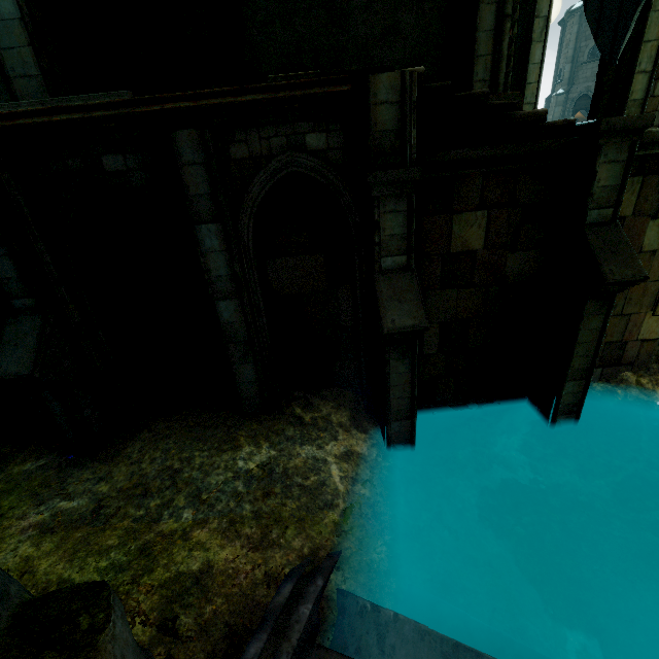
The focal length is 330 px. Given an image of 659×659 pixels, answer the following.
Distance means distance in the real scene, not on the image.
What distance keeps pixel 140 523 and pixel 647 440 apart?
911cm

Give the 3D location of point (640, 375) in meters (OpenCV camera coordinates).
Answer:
(6.97, 1.03, 7.38)

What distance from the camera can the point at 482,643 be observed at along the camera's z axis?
3957mm

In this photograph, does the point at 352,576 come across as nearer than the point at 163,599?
No

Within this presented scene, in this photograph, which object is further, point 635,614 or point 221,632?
point 635,614

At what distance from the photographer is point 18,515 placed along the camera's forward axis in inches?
194

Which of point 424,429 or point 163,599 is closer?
point 163,599

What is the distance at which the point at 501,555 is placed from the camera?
504 cm

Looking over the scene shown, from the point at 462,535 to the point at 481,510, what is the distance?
65 centimetres

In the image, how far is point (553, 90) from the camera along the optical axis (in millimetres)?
30484

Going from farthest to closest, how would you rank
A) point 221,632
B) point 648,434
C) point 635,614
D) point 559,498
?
point 648,434 > point 559,498 > point 635,614 > point 221,632

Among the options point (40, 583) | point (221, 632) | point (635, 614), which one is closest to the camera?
point (221, 632)

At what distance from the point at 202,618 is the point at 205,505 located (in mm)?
1461

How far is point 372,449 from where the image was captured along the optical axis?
21.2 ft

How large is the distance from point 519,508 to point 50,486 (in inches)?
310

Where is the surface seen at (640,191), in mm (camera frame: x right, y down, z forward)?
(5469, -2432, 5785)

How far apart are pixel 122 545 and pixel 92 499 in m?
1.15

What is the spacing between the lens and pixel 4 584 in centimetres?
255

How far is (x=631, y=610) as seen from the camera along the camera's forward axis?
14.2 feet

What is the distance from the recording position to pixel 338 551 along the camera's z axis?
15.6 ft

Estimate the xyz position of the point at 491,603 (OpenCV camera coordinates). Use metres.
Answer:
(2.21, 3.74, 4.49)

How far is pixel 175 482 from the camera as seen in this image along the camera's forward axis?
5.36 m

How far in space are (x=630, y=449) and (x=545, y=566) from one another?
3.24 meters
